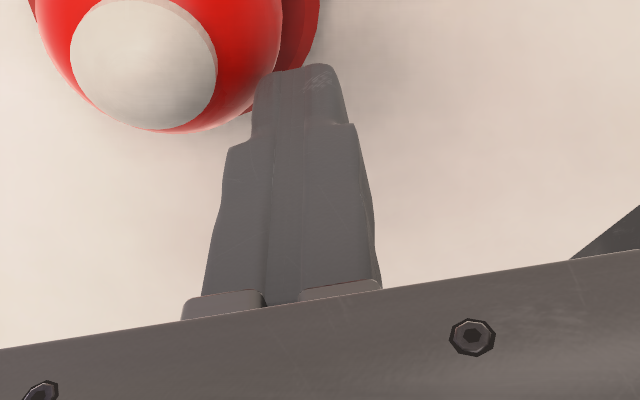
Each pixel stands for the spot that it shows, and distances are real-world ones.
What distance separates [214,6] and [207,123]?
1.33 inches

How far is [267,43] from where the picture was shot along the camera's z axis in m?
0.14

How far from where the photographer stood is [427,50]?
0.18 meters

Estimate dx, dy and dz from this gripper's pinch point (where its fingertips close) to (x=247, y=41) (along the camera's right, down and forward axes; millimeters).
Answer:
(-13, -12, -14)

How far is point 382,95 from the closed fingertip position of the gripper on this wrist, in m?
0.04

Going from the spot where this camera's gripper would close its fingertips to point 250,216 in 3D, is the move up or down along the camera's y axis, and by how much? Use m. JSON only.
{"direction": "down", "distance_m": 0.028}

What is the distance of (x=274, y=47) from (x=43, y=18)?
54 millimetres

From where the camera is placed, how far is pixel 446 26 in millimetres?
174

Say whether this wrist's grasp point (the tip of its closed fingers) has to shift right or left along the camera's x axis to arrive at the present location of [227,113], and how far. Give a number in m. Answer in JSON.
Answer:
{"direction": "left", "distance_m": 0.020}

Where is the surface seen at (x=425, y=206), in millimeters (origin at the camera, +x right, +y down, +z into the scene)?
(39, 2, 221)

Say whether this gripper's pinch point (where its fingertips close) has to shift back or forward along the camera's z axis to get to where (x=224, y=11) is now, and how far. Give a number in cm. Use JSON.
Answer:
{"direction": "back", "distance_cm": 2.0}

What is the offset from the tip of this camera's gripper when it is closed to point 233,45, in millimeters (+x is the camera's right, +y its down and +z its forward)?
(-16, -10, -16)

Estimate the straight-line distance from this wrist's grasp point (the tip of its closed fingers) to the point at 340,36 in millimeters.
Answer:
35

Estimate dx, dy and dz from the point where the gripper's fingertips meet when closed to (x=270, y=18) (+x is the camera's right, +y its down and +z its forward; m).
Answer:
(-0.008, -0.018, -0.011)

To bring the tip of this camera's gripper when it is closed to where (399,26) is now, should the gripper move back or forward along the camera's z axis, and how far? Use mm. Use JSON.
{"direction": "forward", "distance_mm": 22}

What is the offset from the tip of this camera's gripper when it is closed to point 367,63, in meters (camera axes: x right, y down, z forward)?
(0.019, -0.017, 0.029)

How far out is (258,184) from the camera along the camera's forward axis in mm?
112

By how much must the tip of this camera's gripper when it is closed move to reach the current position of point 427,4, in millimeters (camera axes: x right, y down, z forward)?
(35, -31, 17)

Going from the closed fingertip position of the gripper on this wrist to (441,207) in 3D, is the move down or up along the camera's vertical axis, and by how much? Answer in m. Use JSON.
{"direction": "down", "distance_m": 0.028}
